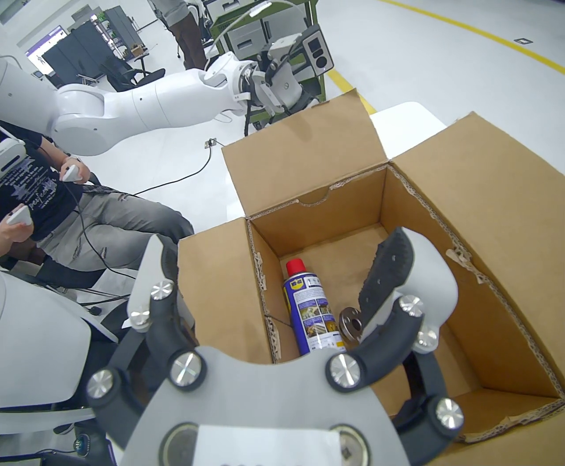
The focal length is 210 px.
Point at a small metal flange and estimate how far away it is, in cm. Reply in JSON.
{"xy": [350, 324], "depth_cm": 31.9}
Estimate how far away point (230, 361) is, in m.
0.06
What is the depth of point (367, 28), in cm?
240.6
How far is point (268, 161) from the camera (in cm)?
33.9
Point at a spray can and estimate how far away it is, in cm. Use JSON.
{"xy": [309, 309], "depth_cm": 31.7}
